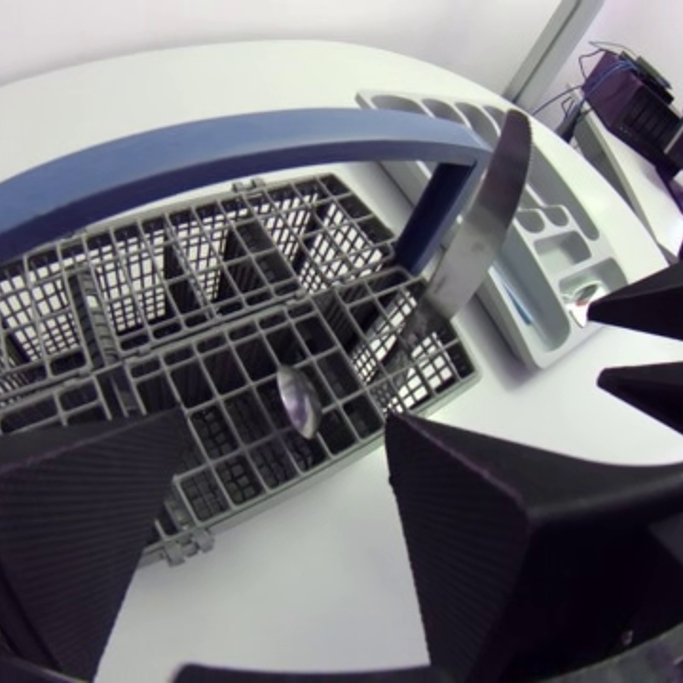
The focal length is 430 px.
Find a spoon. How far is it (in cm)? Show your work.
Pixel: (295, 403)
Edges: (285, 367), (315, 435)
Size in pixels = sqrt((315 - 285)**2 + (435 - 367)**2) = 74 px
Real size ~ 2.8 cm
Depth = focal length * real size / size in pixels = 430 * 2.8 / 74 = 16.3 cm
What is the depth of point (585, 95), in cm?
102.9
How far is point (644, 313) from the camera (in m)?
0.170
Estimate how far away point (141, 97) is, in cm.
43.6
